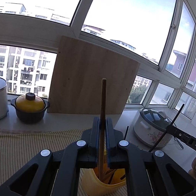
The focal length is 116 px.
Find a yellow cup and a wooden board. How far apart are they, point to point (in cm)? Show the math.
Yellow cup: pixel (101, 186), depth ≈ 18.9 cm
Wooden board: pixel (89, 80), depth ≈ 64.5 cm
Difference across the image ≈ 28.1 cm
Depth difference = 64.5 - 18.9 = 45.6 cm
Distance = sqrt(difference across the image^2 + depth difference^2) = sqrt(28.1^2 + 45.6^2) = 53.6 cm
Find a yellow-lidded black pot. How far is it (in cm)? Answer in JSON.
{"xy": [30, 108], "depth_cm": 42.8}
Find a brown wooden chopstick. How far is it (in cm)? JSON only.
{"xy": [103, 96], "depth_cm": 11.8}
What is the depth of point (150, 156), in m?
0.066
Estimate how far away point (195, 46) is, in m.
1.326
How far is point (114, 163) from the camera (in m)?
0.064
